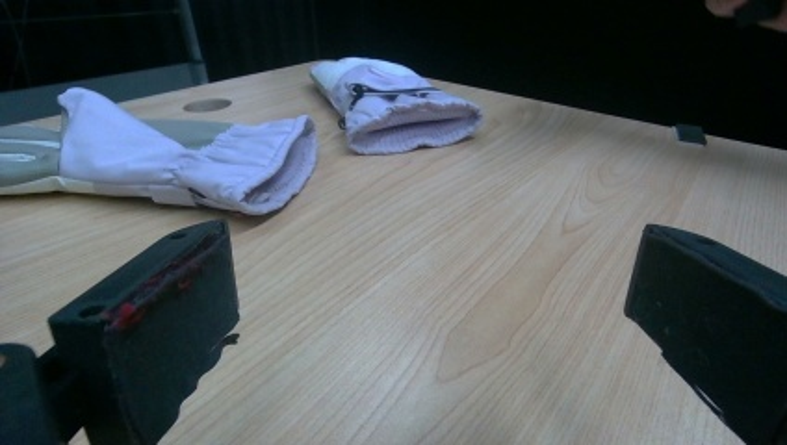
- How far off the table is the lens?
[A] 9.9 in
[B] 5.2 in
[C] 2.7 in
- [B]
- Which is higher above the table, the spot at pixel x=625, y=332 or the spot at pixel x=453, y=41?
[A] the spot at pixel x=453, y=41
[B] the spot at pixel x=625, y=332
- [A]
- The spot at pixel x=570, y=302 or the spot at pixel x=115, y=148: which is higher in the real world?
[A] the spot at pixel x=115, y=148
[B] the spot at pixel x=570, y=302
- [A]
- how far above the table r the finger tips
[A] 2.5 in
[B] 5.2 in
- [A]
